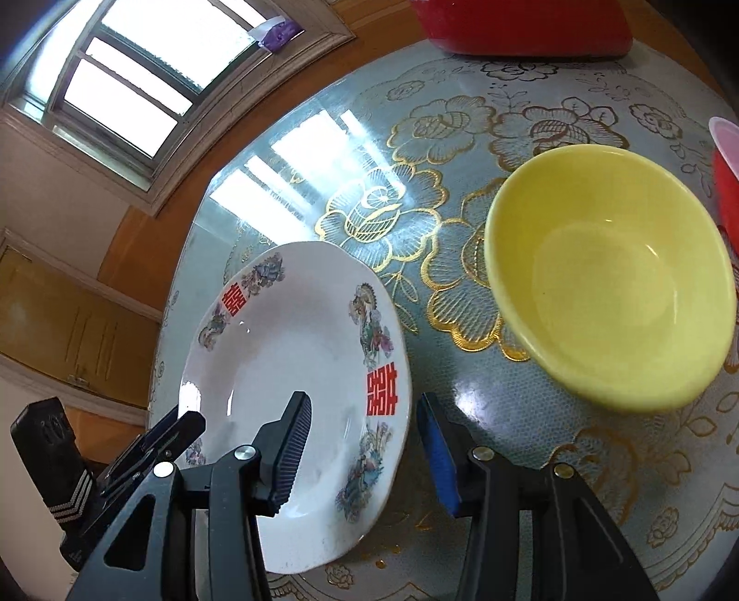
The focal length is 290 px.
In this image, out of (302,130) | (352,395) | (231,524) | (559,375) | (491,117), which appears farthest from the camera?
(302,130)

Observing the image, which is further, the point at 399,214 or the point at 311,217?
the point at 311,217

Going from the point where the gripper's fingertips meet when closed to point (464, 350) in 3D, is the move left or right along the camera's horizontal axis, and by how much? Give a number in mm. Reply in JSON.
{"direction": "right", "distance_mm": 49}

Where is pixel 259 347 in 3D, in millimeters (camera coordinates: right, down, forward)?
(-77, 18, 201)

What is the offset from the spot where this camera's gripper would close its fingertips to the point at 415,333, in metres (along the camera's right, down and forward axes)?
(0.027, -0.031, 0.024)

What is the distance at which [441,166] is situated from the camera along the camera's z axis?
18.7cm

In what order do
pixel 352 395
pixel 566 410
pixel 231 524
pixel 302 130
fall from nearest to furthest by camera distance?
pixel 231 524, pixel 566 410, pixel 352 395, pixel 302 130

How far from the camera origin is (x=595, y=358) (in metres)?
0.09

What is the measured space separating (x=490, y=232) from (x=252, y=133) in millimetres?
1297

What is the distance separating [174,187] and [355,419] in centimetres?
157.6

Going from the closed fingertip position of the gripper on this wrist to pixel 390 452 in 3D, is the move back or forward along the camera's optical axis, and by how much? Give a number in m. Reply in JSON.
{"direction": "back", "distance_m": 0.032}

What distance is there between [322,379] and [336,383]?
1.2 centimetres

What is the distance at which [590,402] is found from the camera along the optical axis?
0.304 ft

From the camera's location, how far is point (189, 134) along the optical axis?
0.92 metres

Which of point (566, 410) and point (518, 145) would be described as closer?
point (566, 410)

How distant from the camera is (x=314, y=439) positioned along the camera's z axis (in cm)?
15.3

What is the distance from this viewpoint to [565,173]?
9.4cm

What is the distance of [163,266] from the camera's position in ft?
5.32

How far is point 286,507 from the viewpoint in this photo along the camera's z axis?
13.8cm

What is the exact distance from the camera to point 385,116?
259mm

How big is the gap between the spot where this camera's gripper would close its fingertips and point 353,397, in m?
0.01

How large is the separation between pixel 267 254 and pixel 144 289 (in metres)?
2.34

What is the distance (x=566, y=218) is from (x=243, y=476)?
17.1cm

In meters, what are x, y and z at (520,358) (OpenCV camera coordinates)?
(0.074, 0.017, 0.119)

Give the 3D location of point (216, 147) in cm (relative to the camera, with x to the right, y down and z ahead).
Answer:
(-67.4, -80.4, 99.6)

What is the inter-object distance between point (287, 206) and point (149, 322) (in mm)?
2514

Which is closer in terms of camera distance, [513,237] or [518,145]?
[513,237]
